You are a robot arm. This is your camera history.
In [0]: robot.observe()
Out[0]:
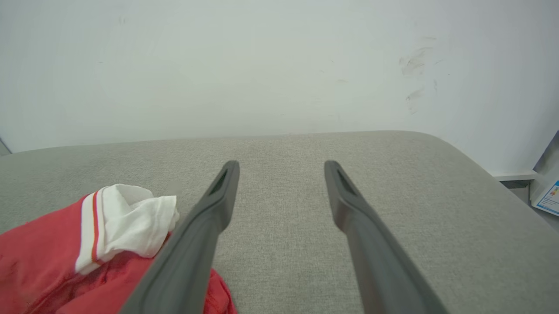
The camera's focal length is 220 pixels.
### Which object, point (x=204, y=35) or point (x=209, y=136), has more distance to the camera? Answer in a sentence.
Measured from the camera, the farther of point (x=204, y=35) and point (x=209, y=136) is point (x=209, y=136).

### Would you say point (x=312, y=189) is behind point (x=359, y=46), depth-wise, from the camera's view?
No.

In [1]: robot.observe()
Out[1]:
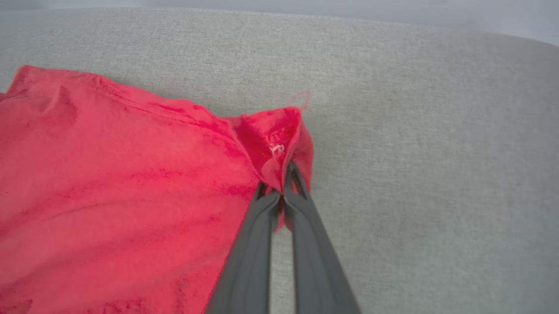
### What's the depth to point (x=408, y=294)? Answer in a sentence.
Along the camera's viewing axis, point (x=408, y=294) is 17.6 cm out.

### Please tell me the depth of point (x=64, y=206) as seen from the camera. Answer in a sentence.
Seen from the camera, point (x=64, y=206) lies at a depth of 18.0 cm.

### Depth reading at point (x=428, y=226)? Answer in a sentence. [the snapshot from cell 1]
The picture puts point (x=428, y=226) at a depth of 18.3 cm.

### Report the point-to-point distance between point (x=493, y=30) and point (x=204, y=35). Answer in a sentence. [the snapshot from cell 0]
Point (x=493, y=30) and point (x=204, y=35) sit about 72.6 cm from each other.

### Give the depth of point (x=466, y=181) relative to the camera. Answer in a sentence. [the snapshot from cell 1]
The camera is separated from point (x=466, y=181) by 19.0 cm.

